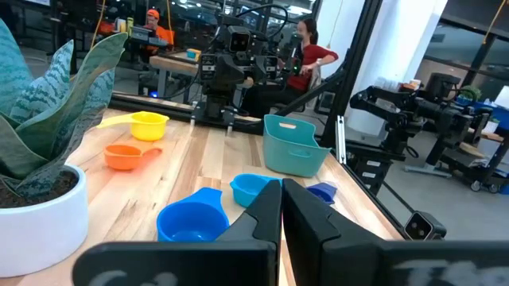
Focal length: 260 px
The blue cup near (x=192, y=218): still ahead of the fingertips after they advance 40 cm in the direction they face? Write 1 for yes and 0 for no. 0
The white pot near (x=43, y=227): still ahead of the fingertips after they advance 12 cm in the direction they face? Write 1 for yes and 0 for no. 0
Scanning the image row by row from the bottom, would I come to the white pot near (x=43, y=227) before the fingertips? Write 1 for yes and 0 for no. 1.
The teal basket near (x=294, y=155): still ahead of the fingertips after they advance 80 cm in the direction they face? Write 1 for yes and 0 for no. 0
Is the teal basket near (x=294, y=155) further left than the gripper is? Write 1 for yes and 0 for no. 0
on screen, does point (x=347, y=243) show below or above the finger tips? Below.
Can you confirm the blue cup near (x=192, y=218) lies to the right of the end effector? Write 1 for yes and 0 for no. 0
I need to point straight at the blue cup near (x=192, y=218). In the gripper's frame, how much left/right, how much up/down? Left 9.3 cm, down 14.3 cm.
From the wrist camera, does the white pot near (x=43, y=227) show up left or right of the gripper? Left.
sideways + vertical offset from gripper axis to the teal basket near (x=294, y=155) Right 6.7 cm, down 14.6 cm.
